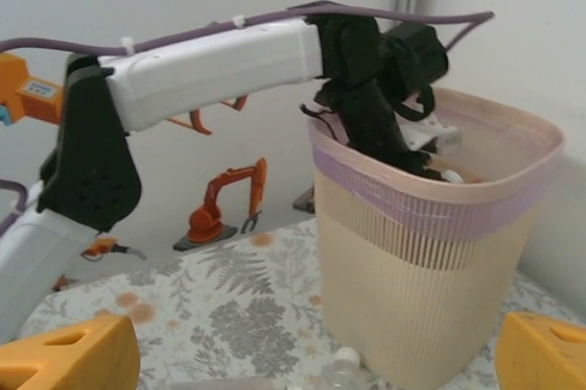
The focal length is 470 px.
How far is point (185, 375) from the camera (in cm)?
58.2
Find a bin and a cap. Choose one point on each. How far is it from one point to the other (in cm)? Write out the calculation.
Bin: pixel (418, 253), depth ≈ 46.0 cm
Cap: pixel (346, 353), depth ≈ 56.0 cm
Offset in the image plane ≈ 15.1 cm
Depth offset = 56.0 - 46.0 = 10.0 cm
Straight-line distance = √(offset in the image plane² + depth offset²) = √(15.1² + 10.0²) = 18.1 cm
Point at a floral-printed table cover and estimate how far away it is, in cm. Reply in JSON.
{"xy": [229, 310], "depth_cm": 68.1}
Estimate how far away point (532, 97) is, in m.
0.744
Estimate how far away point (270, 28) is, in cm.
40.0
